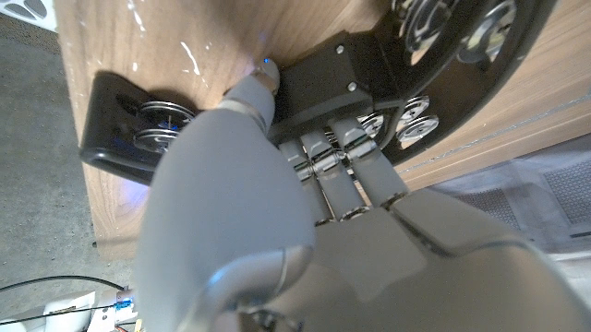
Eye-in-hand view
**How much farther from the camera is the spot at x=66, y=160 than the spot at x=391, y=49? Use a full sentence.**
The range offset of the spot at x=66, y=160 beyond the spot at x=391, y=49 is 79.6 centimetres.

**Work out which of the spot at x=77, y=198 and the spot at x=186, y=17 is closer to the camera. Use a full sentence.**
Out of the spot at x=77, y=198 and the spot at x=186, y=17, closest to the camera is the spot at x=186, y=17.

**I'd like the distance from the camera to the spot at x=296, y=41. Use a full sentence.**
Along the camera's viewing axis, the spot at x=296, y=41 is 11.1 centimetres out.

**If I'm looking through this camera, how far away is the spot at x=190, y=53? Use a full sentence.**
The spot at x=190, y=53 lies at roughly 10.9 centimetres from the camera.

